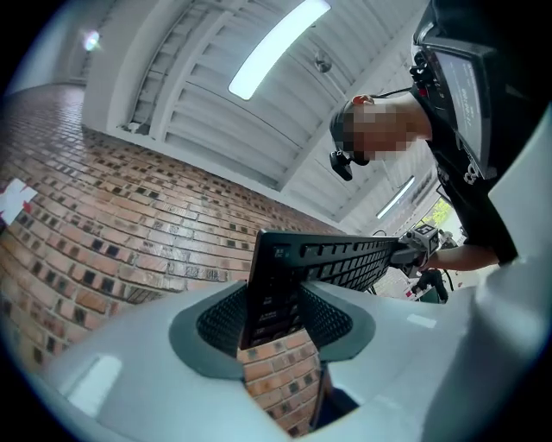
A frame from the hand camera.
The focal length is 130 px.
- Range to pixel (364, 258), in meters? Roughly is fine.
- 0.13 m
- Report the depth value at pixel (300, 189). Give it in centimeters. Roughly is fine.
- 197 cm
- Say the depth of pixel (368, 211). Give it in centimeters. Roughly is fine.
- 282 cm
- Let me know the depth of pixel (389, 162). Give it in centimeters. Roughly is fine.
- 175 cm
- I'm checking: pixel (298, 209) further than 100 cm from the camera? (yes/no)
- Yes
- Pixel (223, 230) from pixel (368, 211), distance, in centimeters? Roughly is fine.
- 338 cm
